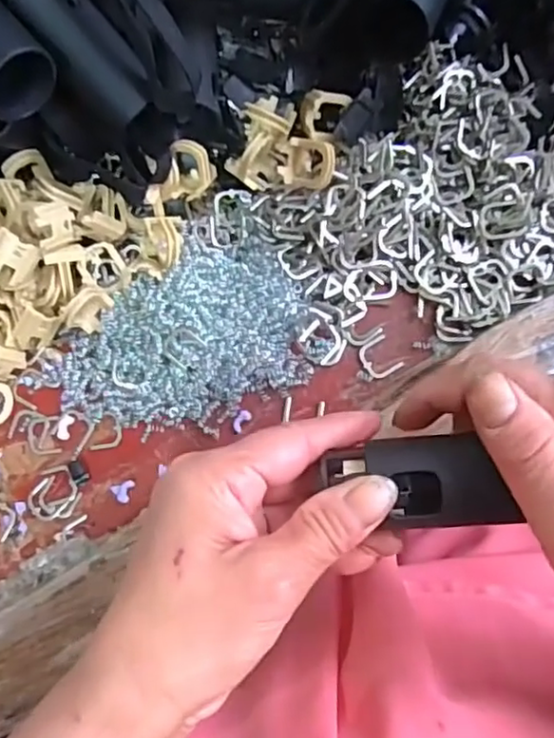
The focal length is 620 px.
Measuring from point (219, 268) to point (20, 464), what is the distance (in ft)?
0.46

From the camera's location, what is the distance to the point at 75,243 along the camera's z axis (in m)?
0.30

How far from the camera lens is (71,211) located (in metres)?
0.29

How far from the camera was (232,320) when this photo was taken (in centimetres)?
29.4

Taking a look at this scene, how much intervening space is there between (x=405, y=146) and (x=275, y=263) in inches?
3.19

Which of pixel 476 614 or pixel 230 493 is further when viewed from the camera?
pixel 476 614

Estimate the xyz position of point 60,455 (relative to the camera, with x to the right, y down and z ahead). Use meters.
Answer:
(-0.108, 0.043, 0.302)

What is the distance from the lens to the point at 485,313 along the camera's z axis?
30.0 cm

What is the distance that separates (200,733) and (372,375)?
189 millimetres

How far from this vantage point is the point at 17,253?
0.28 meters

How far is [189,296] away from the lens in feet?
0.95

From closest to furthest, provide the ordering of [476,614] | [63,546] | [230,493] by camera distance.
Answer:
[230,493]
[63,546]
[476,614]

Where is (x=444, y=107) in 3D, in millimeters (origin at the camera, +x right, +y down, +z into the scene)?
(78, -122, 305)

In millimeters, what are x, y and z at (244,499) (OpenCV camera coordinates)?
(-10, 41, 190)

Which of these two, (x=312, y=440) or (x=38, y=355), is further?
(x=38, y=355)

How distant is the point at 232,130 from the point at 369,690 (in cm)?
26.6

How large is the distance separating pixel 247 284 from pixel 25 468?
143 millimetres

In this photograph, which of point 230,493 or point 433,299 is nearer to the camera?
point 230,493

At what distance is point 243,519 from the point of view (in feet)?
0.62

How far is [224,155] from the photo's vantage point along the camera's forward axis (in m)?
0.31

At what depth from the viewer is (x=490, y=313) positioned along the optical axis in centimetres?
30.0

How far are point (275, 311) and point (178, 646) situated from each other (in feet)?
0.56

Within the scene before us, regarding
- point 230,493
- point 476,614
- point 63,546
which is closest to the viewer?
point 230,493
